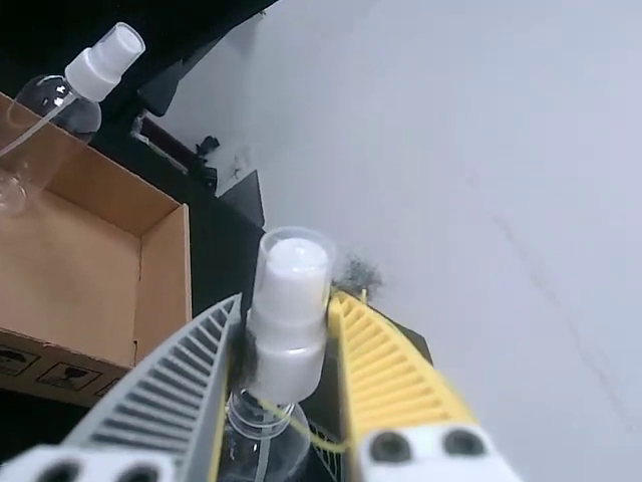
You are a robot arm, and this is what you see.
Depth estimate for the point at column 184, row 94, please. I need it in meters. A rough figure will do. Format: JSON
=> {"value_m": 1.72}
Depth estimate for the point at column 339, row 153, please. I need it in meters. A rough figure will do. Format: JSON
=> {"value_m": 1.13}
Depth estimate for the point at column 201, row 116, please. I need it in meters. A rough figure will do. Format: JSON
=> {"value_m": 1.63}
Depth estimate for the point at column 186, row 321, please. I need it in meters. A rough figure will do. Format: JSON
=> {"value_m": 0.29}
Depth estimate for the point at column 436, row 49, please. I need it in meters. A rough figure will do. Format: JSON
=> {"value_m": 1.01}
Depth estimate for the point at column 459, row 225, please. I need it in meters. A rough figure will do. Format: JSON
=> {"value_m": 0.83}
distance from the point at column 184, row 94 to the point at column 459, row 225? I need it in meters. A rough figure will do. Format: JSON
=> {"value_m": 1.27}
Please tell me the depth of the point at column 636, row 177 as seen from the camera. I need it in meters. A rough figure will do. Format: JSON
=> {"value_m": 0.66}
